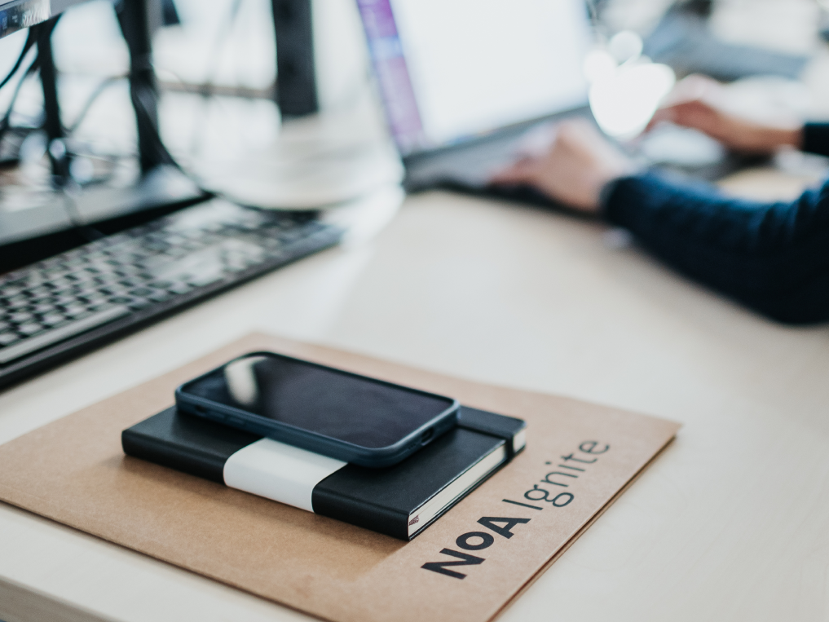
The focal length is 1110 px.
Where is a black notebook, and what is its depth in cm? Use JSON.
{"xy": [331, 477], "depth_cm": 61.8}
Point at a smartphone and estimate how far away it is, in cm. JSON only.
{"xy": [318, 408], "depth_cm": 65.7}
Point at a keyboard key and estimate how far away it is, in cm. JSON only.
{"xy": [58, 335], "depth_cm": 76.6}
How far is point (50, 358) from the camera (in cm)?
74.8
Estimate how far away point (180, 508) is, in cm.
61.8
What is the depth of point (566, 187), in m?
1.100
